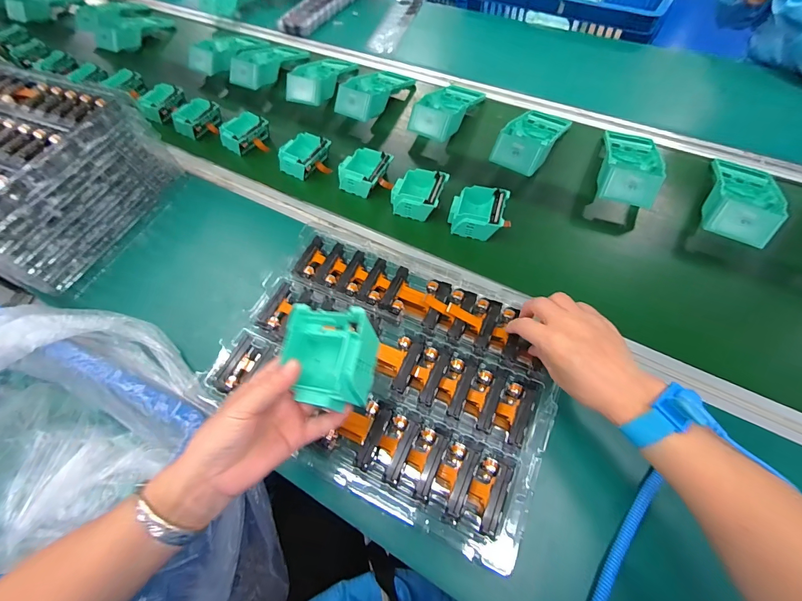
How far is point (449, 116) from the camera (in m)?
0.657
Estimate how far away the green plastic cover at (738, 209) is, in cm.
53.6
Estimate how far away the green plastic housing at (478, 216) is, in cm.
54.0
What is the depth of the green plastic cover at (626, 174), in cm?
58.0
